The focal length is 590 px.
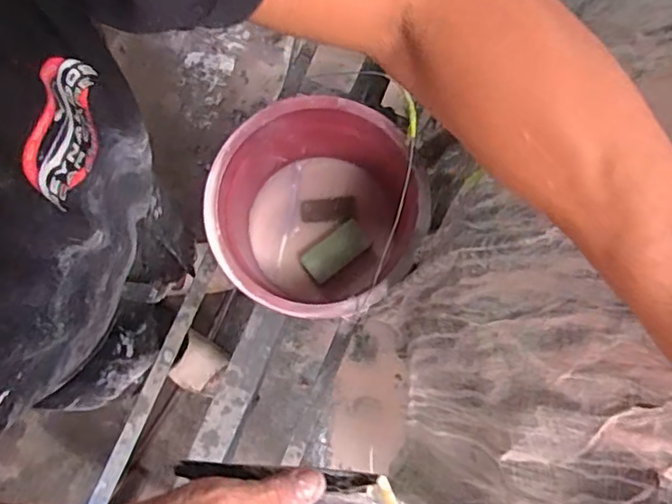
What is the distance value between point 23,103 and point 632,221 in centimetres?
27.1

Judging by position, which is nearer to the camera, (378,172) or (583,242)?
(583,242)

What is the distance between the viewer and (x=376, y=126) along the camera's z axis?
0.73 metres

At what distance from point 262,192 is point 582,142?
661mm

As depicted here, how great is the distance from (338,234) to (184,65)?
2.650 feet

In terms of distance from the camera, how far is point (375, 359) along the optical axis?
139.3cm

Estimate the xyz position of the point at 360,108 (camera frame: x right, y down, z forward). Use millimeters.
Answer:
(31, -179, 739)

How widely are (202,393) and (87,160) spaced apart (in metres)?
1.07

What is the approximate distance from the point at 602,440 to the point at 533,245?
150mm

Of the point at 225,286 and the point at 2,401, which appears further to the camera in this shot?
the point at 225,286

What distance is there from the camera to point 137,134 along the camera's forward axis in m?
0.39

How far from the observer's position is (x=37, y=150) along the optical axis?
0.28 meters

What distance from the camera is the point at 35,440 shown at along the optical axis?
4.034 ft

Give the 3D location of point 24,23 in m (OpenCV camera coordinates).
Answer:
(-0.125, -0.092, 0.237)

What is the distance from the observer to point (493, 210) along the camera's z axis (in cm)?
53.0

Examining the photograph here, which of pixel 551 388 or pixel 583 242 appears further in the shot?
pixel 551 388

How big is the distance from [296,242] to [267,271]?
0.196 ft

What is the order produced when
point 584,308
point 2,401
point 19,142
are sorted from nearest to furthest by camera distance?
1. point 19,142
2. point 2,401
3. point 584,308

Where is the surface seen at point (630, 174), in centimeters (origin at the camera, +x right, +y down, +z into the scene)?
(12.8, -3.4, 25.8)

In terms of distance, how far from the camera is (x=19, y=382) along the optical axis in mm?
372

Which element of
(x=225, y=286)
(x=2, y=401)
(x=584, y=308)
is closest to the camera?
(x=2, y=401)

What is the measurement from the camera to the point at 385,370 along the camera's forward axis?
138.3 centimetres

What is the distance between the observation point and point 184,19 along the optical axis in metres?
0.27
